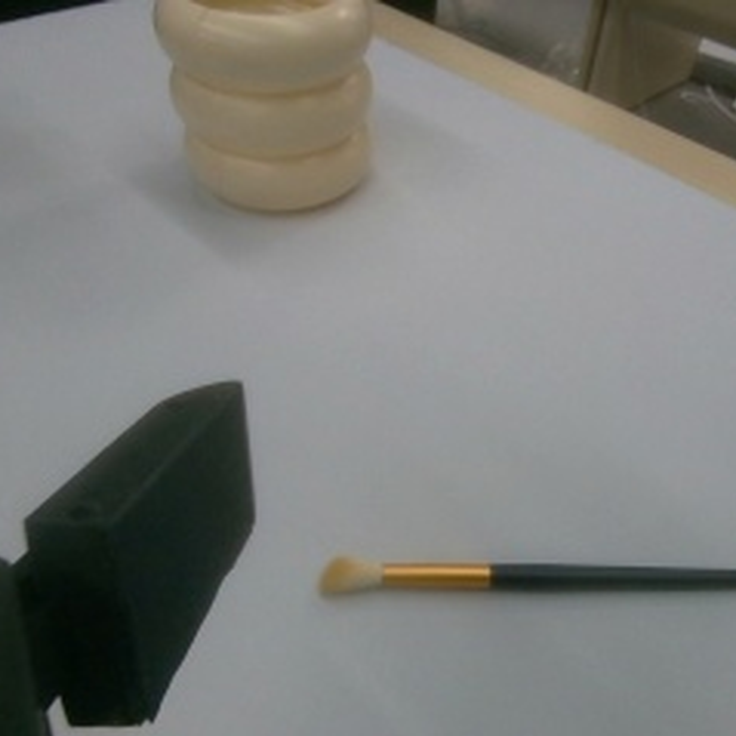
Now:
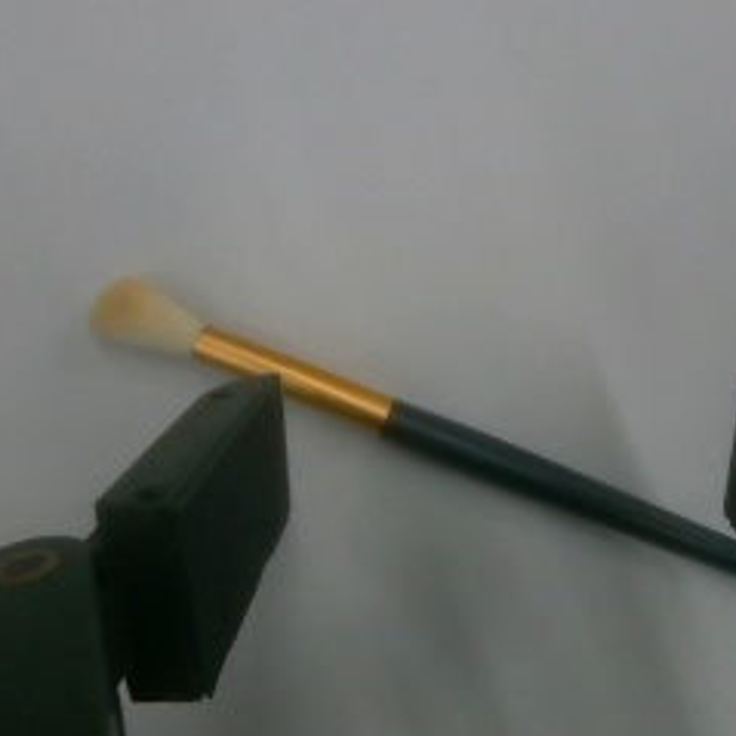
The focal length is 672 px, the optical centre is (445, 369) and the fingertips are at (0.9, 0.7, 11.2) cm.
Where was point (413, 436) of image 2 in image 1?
[507, 578]
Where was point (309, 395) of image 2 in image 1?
[445, 577]
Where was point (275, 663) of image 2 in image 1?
out of view
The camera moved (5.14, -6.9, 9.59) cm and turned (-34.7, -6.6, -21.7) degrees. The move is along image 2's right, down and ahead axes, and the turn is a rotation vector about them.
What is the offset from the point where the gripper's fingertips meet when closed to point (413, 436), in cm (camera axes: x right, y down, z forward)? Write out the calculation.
In image 1: (507, 578)
Lens distortion: small
With the camera's turn undone = (507, 578) rotated by (34.7, 6.6, 21.7) degrees = (582, 192)
Disparity in y = 192 − 436 = -244 px
Pixels from centre = 192 − 369 = -177 px
Depth = (focal length × move down − pixels from centre × move ahead) / disparity = (672 × (-6.9) − (-177) × 9.59) / (-244) = (-4636.8 − (-1697.43)) / (-244) = -2939.37 / (-244) = 12.0 cm
Right of the camera = (x − centre x) × depth / focal length = (413 − 445) × 12.0 / 672 = -0.6 cm
Down from the camera = (y − centre y) × depth / focal length = (436 − 369) × 12.0 / 672 = 1.2 cm
From the fingertips = (right, down, depth) − fingertips = (-0.6, 1.2, 12.0) − (0.9, 0.7, 11.2) = (-1.5, 0.5, 0.8) cm
Between the fingers? maybe
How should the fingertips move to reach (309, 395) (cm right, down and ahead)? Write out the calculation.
In image 1: (445, 577)
Lens distortion: small
With the camera's turn undone = (445, 577) rotated by (34.7, 6.6, 21.7) degrees = (525, 167)
Disparity in y = 167 − 395 = -228 px
Pixels from centre = 167 − 369 = -202 px
Depth = (focal length × move down − pixels from centre × move ahead) / disparity = (672 × (-6.9) − (-202) × 9.59) / (-228) = (-4636.8 − (-1937.18)) / (-228) = -2699.62 / (-228) = 11.8 cm
Right of the camera = (x − centre x) × depth / focal length = (309 − 445) × 11.8 / 672 = -2.4 cm
Down from the camera = (y − centre y) × depth / focal length = (395 − 369) × 11.8 / 672 = 0.5 cm
From the fingertips = (right, down, depth) − fingertips = (-2.4, 0.5, 11.8) − (0.9, 0.7, 11.2) = (-3.3, -0.2, 0.6) cm
Between the fingers? maybe
